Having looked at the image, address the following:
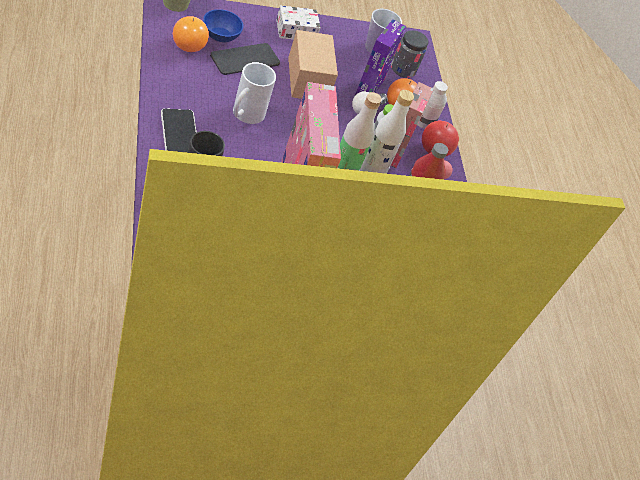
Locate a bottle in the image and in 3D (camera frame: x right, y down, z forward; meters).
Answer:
[388, 136], at (0.141, -0.213, 1.833)

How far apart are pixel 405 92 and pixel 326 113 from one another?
25.9 centimetres

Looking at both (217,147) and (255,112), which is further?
(255,112)

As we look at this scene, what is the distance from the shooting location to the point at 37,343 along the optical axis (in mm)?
2517

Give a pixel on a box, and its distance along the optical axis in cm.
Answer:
[296, 21], 213.3 cm

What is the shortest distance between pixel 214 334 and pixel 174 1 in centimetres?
87.5

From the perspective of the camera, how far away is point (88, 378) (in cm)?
249.1

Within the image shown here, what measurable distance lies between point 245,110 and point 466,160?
1674 mm

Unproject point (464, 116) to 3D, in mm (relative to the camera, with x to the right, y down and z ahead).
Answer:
(581, -497, 3586)

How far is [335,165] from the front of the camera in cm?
154.6

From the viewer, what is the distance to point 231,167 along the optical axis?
1268 mm

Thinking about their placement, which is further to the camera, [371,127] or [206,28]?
[206,28]

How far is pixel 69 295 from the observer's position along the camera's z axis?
8.647 feet

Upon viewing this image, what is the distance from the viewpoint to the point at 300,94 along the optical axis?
2.029 m

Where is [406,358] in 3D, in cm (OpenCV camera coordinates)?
(17.1, 23.4, 176.2)

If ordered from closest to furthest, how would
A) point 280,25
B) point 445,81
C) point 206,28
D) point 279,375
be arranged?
point 279,375
point 206,28
point 280,25
point 445,81

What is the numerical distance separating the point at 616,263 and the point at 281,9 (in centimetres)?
177.4

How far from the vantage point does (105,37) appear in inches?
131.46

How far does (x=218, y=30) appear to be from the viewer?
210.5 centimetres
